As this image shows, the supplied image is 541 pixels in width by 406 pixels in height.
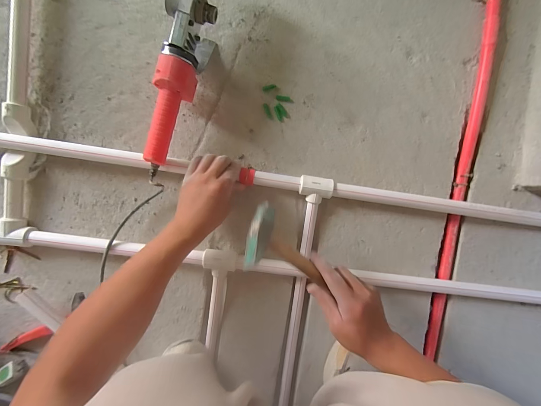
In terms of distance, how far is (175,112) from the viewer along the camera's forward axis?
16.61 inches

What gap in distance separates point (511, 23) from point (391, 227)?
445mm

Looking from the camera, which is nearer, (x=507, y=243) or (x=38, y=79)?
(x=38, y=79)

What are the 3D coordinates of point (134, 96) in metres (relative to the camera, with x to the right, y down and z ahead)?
(-0.246, -0.193, 0.474)

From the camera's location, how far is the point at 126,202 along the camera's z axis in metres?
0.492

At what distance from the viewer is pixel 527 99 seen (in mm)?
499

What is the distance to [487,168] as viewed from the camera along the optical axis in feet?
1.656

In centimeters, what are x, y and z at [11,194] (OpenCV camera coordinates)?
(-45.0, -1.5, 45.4)

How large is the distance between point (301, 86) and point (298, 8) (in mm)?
139

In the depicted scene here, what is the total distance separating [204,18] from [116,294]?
0.416 m

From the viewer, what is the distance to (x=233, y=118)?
1.598 ft

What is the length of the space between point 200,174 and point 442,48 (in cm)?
50.7

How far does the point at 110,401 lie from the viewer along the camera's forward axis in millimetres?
154

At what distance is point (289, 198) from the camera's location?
1.649 ft

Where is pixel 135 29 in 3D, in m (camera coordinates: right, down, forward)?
(-0.240, -0.309, 0.467)

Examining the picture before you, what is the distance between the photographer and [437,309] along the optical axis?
0.531 meters

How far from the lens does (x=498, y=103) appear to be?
503 mm

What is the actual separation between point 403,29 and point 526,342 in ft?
2.203

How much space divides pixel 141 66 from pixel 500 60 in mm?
666
